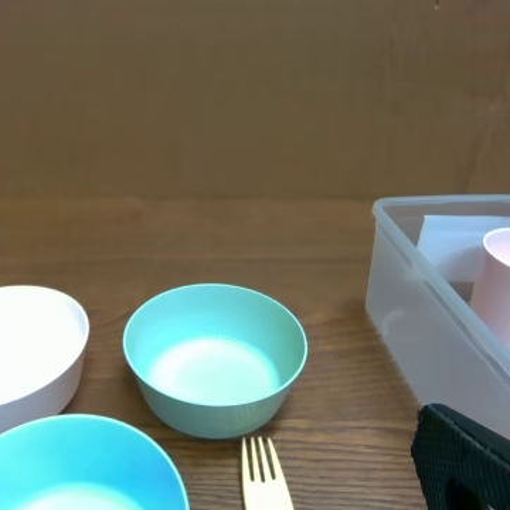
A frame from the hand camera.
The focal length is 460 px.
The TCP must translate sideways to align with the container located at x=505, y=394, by 6 inches to the right.
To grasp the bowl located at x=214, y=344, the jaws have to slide right.
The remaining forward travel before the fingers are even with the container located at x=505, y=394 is 4 inches.
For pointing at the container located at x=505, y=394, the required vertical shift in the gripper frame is down.
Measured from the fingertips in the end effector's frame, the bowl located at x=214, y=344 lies 1 inch to the right, 6 inches down and 9 inches forward.
